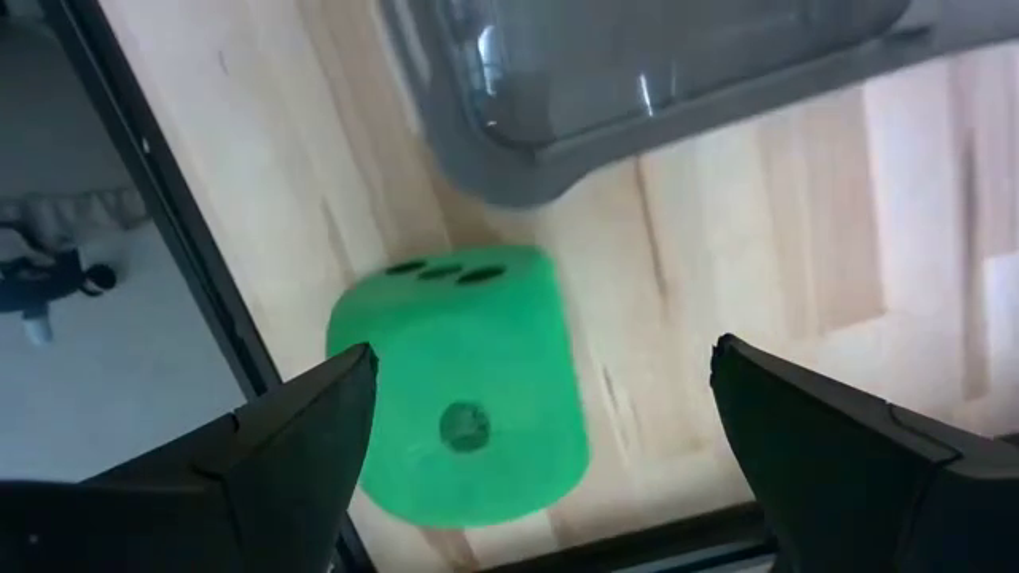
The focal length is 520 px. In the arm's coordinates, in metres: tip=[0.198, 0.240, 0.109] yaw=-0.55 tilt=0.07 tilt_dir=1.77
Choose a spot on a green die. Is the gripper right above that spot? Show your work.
Green die: pixel (454, 417)
Spot straight below the gripper: (548, 275)
Offset right in the image ≈ -0.028 m
Offset up in the image ≈ -0.040 m
Image right, in the arm's axes = (cos(yaw), sin(yaw)) = (cos(-0.55), sin(-0.55)) = (0.853, -0.523)
Image up, in the arm's axes = (-sin(yaw), cos(yaw)) = (0.523, 0.853)
Move = offset right · image right + offset up · image up = -0.028 · (0.853, -0.523) + (-0.040) · (0.523, 0.853) = (-0.045, -0.019) m
Goal = tip + move = (0.198, 0.240) + (-0.045, -0.019) = (0.153, 0.221) m
Distance to move = √((-0.045)² + (-0.019)²) = 0.049 m
Lined up (within 0.02 m)? 0.049 ≥ 0.02, so no
